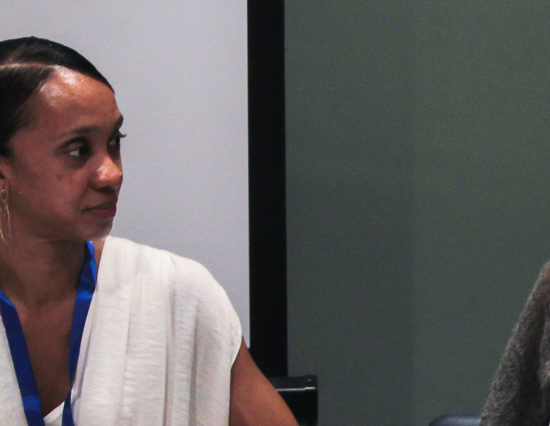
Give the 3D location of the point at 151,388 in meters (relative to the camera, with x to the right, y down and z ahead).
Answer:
(-0.21, 0.30, 2.04)

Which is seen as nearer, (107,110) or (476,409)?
(107,110)

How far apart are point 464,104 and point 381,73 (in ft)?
0.70

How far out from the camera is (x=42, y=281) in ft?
6.86

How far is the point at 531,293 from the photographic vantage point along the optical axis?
6.26 ft

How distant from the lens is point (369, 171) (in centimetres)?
277

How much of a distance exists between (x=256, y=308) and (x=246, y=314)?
26mm

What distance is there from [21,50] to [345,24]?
35.7 inches

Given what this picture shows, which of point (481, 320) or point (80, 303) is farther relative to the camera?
point (481, 320)

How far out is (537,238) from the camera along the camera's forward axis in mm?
2829

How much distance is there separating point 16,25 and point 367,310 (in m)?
1.01

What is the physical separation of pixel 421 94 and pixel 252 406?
3.35 feet

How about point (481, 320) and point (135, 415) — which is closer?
point (135, 415)

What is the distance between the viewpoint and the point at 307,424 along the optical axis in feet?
8.20

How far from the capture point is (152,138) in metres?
2.52

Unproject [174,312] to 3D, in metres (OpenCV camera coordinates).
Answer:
(-0.18, 0.18, 2.09)

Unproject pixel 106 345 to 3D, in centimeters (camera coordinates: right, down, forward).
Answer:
(-29, 23, 204)

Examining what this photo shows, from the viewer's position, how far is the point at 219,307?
83.0 inches

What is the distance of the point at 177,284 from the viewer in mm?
2104

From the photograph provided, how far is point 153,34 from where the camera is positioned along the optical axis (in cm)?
252

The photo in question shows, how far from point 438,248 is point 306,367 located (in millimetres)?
426
